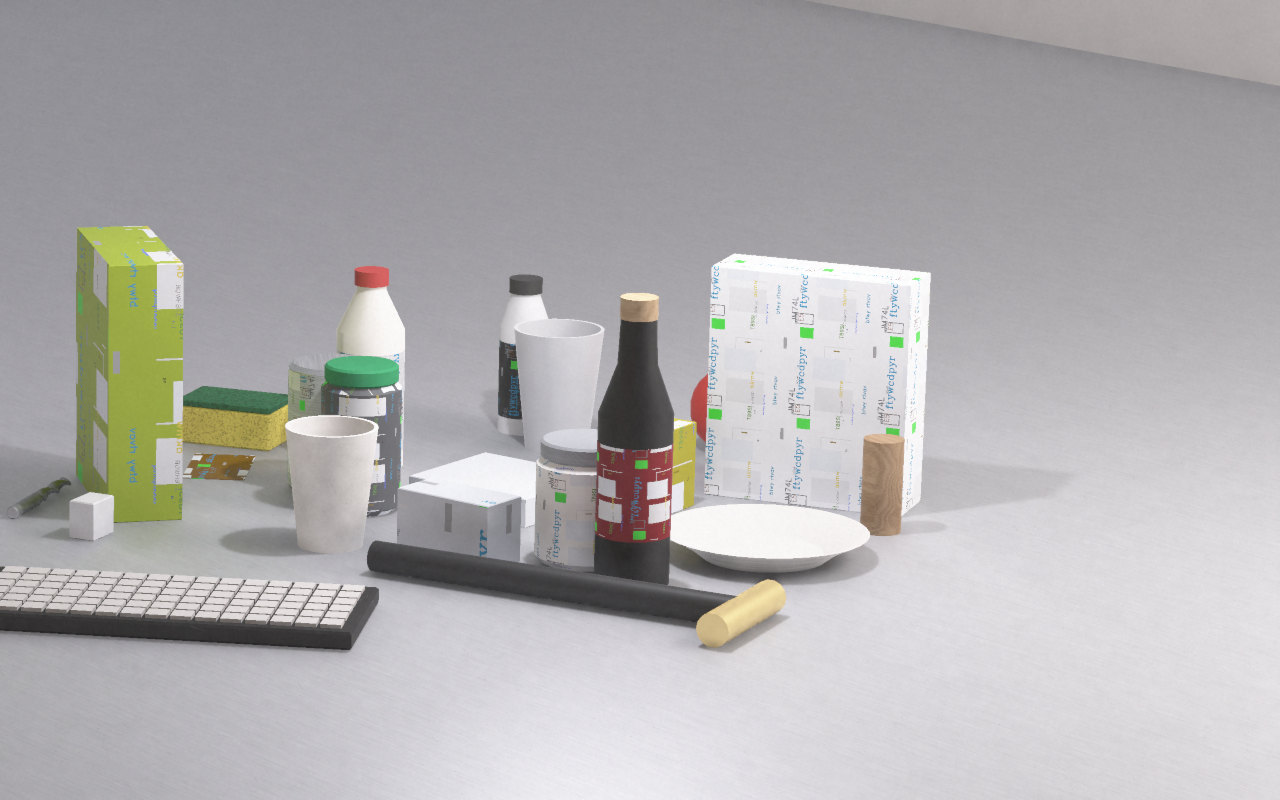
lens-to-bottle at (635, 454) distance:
343 centimetres
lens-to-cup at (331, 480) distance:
352 centimetres
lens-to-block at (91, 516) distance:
355 centimetres
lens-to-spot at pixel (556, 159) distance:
533 centimetres
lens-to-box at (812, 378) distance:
370 centimetres
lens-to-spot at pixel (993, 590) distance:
349 centimetres
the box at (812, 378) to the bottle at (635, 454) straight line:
32 centimetres
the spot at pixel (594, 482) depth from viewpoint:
348 centimetres
